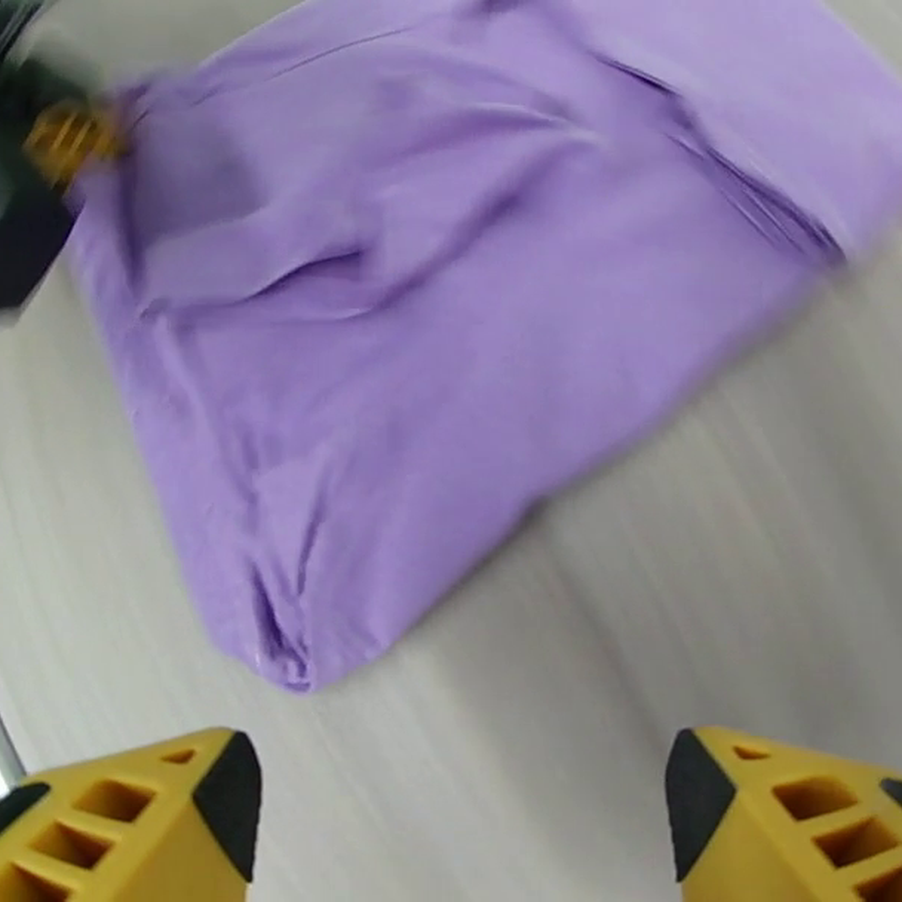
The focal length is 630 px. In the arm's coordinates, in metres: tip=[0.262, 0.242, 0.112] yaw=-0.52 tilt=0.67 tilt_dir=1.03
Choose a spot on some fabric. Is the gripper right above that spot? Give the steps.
Fabric: at (410, 255)
Going straight down, the gripper lands at: (479, 675)
Error right in the picture ≈ -0.023 m
Error up in the picture ≈ 0.142 m
Picture right, in the arm's axes = (cos(yaw), sin(yaw)) = (cos(-0.52), sin(-0.52)) = (0.868, -0.497)
Picture up, in the arm's axes = (-sin(yaw), cos(yaw)) = (0.497, 0.868)
Move = error right × picture right + error up × picture up = -0.023 × (0.868, -0.497) + 0.142 × (0.497, 0.868) = (0.051, 0.135) m
New position = tip + move = (0.262, 0.242) + (0.051, 0.135) = (0.313, 0.377) m
Length of the move = √(0.051² + 0.135²) = 0.144 m
Lined up (within 0.02 m)? 0.144 ≥ 0.02, so no
